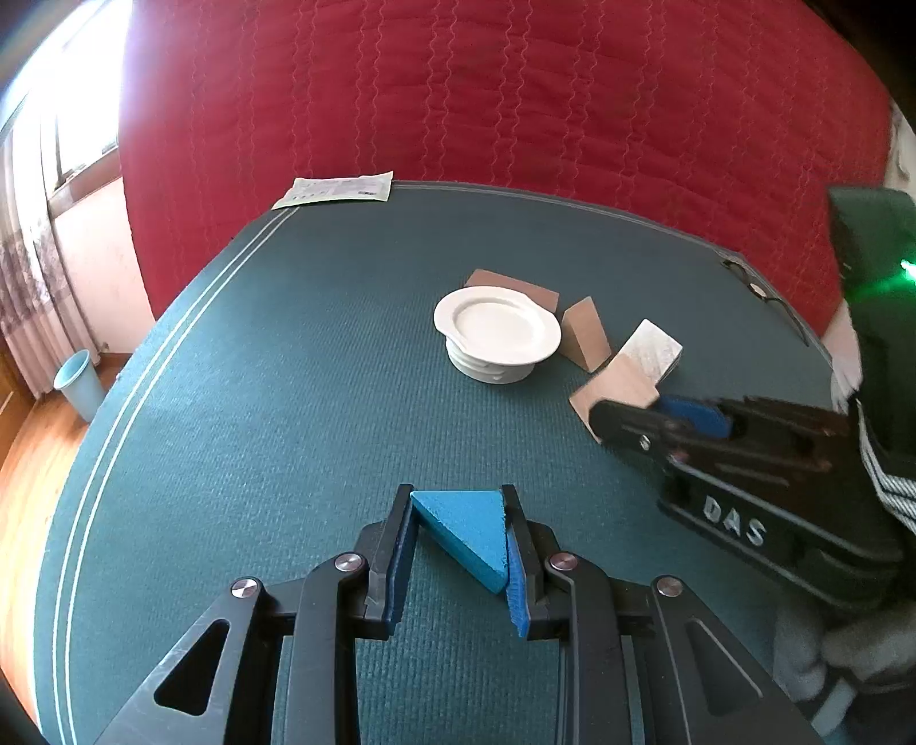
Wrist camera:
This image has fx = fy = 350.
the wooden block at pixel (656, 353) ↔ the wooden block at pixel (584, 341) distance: 4.4 cm.
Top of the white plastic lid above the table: 2.3 cm.
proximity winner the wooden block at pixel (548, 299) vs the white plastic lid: The white plastic lid.
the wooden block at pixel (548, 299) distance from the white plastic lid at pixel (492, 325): 5.7 cm.
